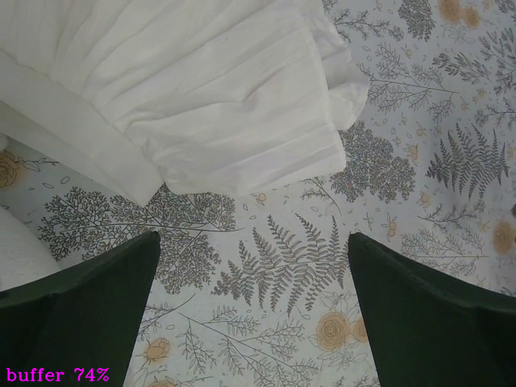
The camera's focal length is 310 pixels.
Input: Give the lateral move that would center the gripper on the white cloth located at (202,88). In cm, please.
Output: left by 4.2
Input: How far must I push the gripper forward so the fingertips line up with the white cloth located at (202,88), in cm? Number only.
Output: 15.0
